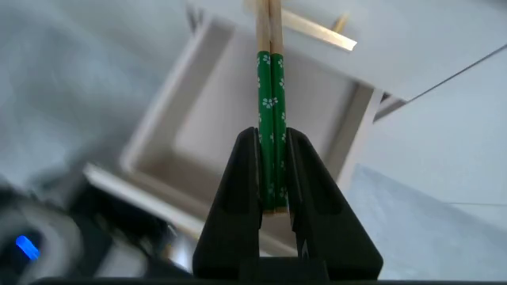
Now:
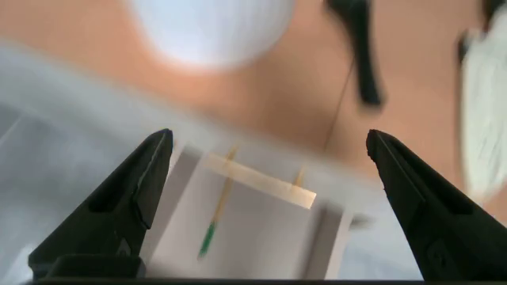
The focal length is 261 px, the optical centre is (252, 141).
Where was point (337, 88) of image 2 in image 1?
out of view
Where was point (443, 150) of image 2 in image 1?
out of view
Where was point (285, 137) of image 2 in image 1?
out of view
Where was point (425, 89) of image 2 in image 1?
out of view
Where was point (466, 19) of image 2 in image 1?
out of view
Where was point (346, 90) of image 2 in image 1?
out of view
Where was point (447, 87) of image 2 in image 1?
out of view
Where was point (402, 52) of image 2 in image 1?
out of view
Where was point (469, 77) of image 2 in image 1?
out of view
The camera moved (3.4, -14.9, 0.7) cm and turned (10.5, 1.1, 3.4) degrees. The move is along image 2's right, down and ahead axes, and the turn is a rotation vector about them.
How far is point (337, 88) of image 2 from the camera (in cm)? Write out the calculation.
Same point in image 1: out of view, so can't triangulate
Estimated depth ≈ 25.0 cm
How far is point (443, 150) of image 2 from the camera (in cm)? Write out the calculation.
Same point in image 1: out of view, so can't triangulate
Estimated depth ≈ 23.3 cm
